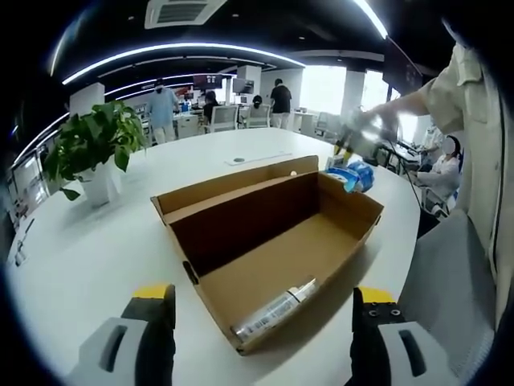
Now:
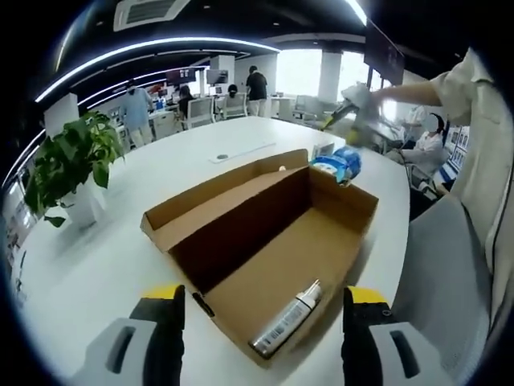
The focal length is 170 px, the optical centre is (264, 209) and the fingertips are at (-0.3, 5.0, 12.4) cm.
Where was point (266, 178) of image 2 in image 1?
[276, 179]
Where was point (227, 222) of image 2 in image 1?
[231, 210]
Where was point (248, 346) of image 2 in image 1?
[230, 331]
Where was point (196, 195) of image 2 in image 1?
[208, 188]
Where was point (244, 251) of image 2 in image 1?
[245, 243]
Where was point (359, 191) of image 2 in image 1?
[365, 198]
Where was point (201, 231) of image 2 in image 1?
[204, 212]
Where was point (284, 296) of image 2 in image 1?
[277, 289]
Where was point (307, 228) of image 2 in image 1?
[310, 231]
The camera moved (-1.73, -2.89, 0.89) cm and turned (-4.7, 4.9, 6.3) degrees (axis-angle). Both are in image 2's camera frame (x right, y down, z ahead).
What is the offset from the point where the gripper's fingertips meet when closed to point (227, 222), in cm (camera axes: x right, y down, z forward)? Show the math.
Same point in image 1: (231, 210)
Lens distortion: small
With the camera's turn undone = (231, 210) rotated by (4.7, -4.9, -6.3) degrees = (215, 200)
Disparity in y = 200 − 222 = -22 px
Pixels from centre = 200 − 209 = -9 px
Depth = (focal length × move down − pixels from centre × move ahead) ÷ disparity = (170 × (-2.89) − (-9) × 0.89) ÷ (-22) = (-491.3 − (-8.01)) ÷ (-22) = -483.29 ÷ (-22) = 22.0 cm
Right of the camera = (x − centre x) × depth ÷ focal length = (227 − 264) × 22.0 ÷ 170 = -4.8 cm
Down from the camera = (y − centre y) × depth ÷ focal length = (222 − 209) × 22.0 ÷ 170 = 1.7 cm
Offset = (right, down, depth) − fingertips = (-4.8, 1.7, 22.0) − (-0.3, 5.0, 12.4) = (-4.5, -3.3, 9.6) cm
Between the fingers? no
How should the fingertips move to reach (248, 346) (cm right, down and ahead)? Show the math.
Same point in image 1: (230, 331)
Lens distortion: too large to triangulate
Depth ≈ 14.1 cm
Right of the camera ≈ -1.8 cm
Down from the camera ≈ 15.0 cm
Offset = (right, down, depth) − fingertips = (-1.8, 15.0, 14.1) − (-0.3, 5.0, 12.4) = (-1.5, 10.0, 1.7) cm
Between the fingers? no
